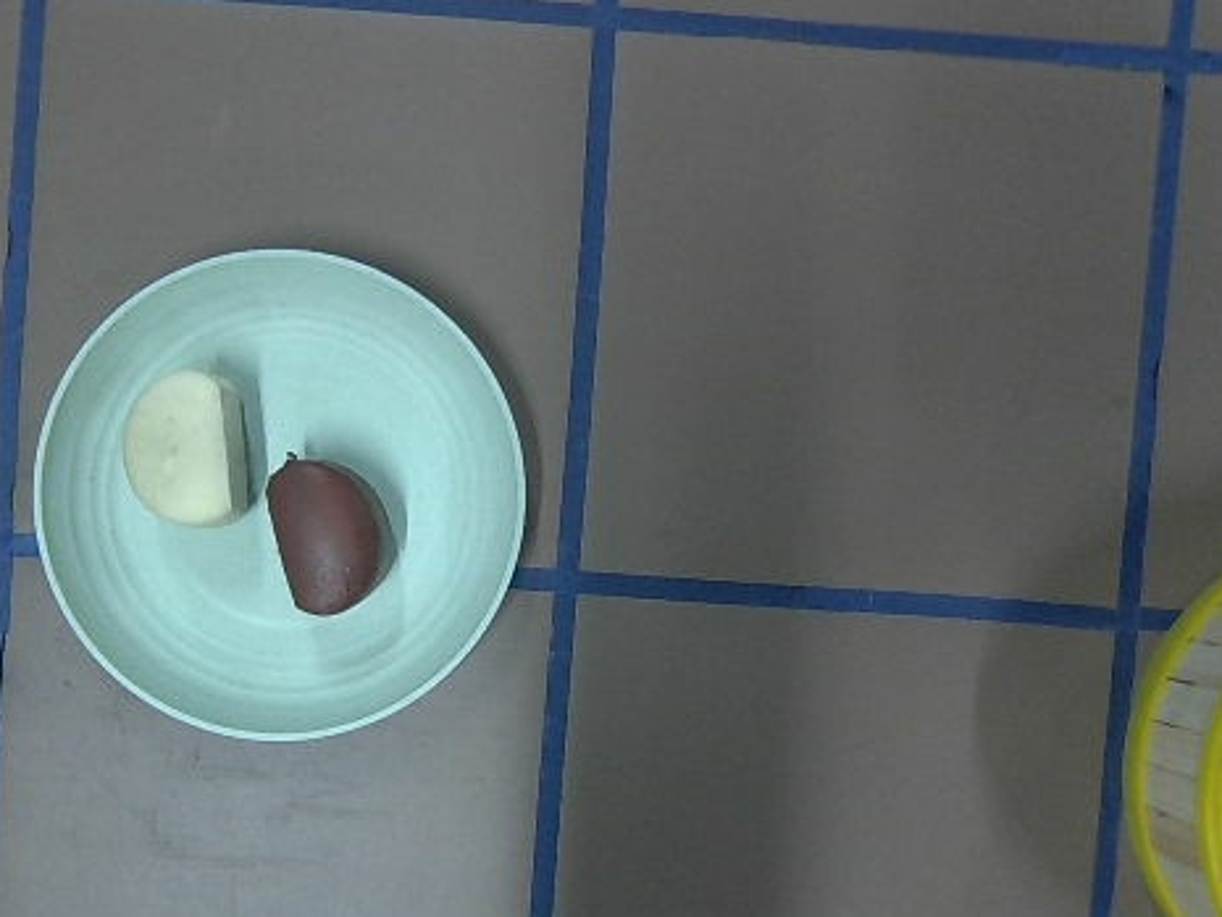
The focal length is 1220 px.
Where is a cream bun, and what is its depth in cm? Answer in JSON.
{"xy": [190, 445], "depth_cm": 48.1}
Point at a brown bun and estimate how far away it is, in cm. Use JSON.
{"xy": [332, 537], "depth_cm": 47.8}
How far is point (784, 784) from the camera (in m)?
0.527
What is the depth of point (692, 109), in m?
0.521
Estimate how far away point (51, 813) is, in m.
0.526
